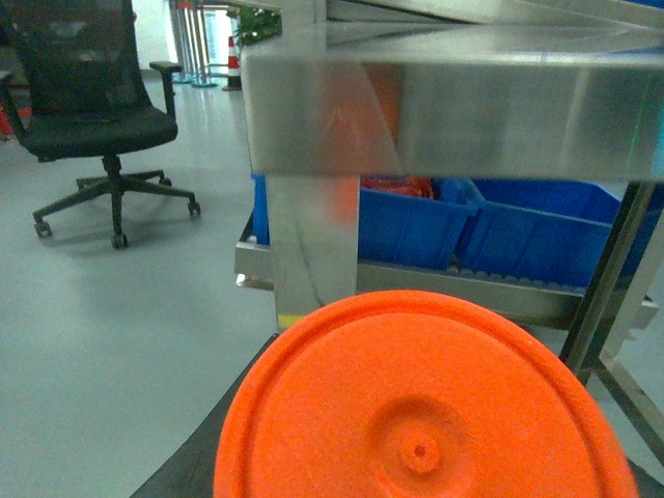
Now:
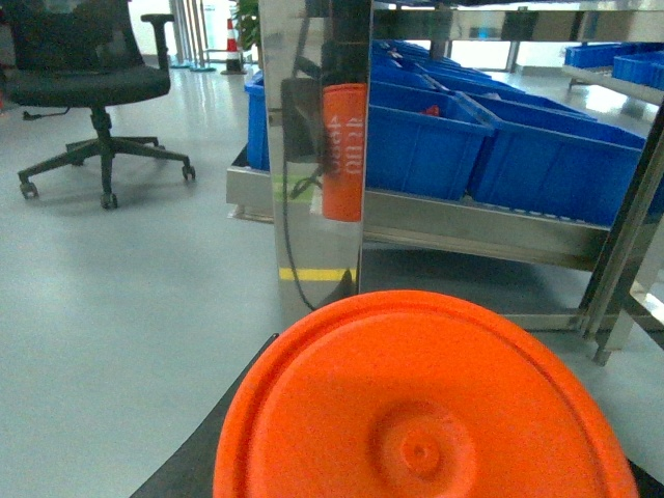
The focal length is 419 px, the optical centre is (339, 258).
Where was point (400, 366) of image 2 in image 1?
moved
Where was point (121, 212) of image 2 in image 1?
[131, 251]
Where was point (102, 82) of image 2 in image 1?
[113, 133]
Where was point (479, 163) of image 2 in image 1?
[465, 235]
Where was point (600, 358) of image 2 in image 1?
hidden
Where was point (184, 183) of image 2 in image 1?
[190, 218]
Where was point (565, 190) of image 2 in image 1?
[543, 258]
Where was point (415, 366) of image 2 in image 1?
moved
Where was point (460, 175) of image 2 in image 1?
[446, 248]
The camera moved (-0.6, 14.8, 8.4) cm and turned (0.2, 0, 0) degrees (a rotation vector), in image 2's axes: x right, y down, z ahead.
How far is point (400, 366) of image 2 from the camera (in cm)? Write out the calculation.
Match in image 1: it moved, so can't triangulate
Estimated depth ≈ 7.6 cm
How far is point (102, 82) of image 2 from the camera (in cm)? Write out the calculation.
Match in image 1: (113, 133)
Lens distortion: small
Without the rotation = (113, 133) rotated by (-0.2, 0, 0) degrees = (113, 135)
Shift in y = 135 - 82 = 53 px
Pixels from centre = 135 - 258 = -123 px
Depth = (focal length × move down - pixels from centre × move ahead) / shift = (419 × 14.8 - (-123) × 8.4) / 53 = (6201.2 - (-1033.2)) / 53 = 7234.4 / 53 = 136.5 cm
